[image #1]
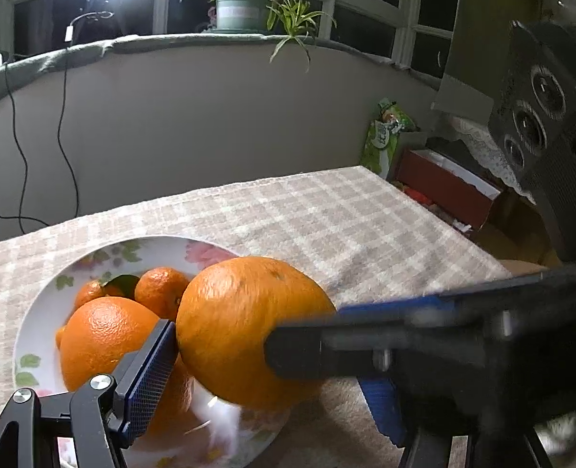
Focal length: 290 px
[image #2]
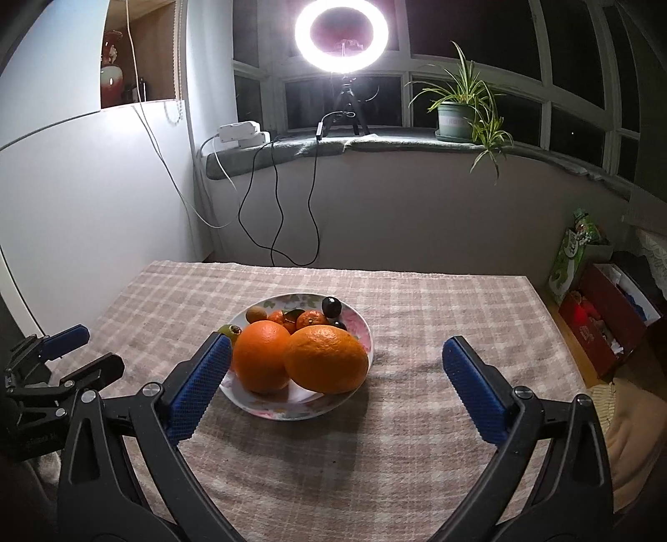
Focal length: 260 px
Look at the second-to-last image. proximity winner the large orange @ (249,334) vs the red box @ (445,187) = The large orange
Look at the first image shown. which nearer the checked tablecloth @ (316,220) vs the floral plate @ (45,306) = The floral plate
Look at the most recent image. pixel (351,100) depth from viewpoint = 63.9 centimetres
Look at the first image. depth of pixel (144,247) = 20.3 centimetres
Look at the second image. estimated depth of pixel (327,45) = 54.5 centimetres
